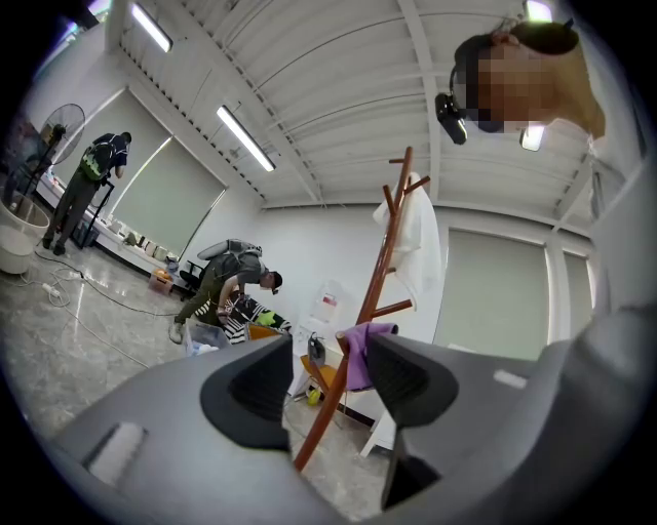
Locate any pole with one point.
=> x=335, y=394
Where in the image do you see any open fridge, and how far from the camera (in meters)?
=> This photo doesn't show any open fridge.
